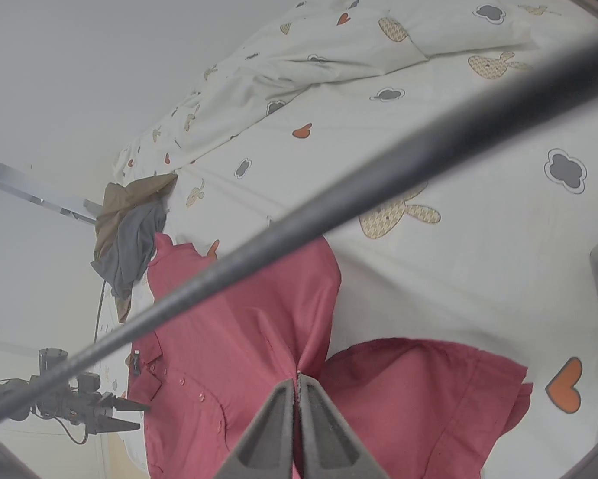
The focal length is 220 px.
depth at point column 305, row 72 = 35.4 centimetres
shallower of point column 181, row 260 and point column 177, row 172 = point column 181, row 260
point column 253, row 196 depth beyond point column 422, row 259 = 18.1 centimetres
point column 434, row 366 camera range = 11.7 centimetres
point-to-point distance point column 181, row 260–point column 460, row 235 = 35.2 centimetres
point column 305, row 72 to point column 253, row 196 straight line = 24.3 centimetres
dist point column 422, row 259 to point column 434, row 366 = 9.4 centimetres
